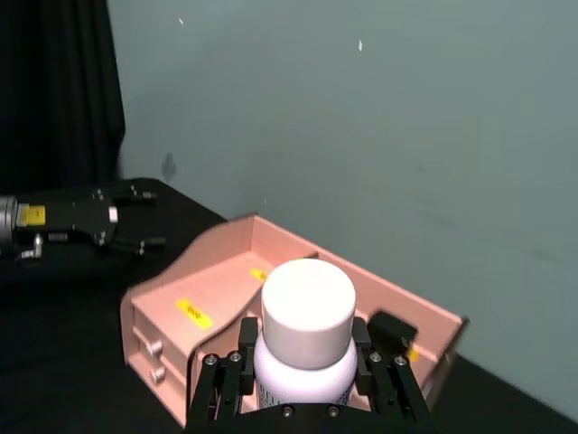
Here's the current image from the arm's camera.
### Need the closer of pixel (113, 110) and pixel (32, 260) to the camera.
pixel (32, 260)

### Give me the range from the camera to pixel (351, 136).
52.9cm

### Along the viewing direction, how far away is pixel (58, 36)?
91.1cm

